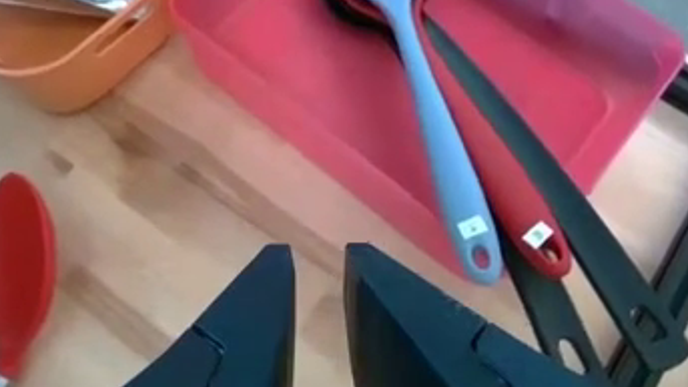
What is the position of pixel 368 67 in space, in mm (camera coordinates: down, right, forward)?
(-84, 15, 437)

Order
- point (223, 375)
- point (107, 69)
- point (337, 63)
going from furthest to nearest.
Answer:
point (337, 63) → point (107, 69) → point (223, 375)

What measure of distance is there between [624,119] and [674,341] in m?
0.14

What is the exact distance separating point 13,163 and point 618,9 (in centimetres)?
38.5

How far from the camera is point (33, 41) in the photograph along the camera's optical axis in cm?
41.5

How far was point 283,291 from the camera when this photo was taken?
0.09 metres

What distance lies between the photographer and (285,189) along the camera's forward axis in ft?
1.33

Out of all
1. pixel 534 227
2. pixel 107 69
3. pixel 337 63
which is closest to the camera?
pixel 534 227

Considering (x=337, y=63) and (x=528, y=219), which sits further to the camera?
(x=337, y=63)

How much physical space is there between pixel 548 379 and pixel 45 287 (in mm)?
312

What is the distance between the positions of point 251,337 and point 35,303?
301 millimetres

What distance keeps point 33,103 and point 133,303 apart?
0.496 ft

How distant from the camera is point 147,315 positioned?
0.37 meters

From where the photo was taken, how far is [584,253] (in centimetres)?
32.9

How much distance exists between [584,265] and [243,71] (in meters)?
0.20

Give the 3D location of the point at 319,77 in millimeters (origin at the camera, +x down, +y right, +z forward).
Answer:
(-77, -17, 432)

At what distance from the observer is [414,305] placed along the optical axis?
0.276 feet

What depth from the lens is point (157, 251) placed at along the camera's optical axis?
38.3cm

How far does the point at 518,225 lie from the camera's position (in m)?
0.32

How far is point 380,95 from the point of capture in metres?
0.43

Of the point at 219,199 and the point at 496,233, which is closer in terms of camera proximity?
the point at 496,233

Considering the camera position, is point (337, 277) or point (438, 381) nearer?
point (438, 381)

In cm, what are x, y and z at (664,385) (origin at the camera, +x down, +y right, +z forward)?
(10.7, 17.7, 38.9)
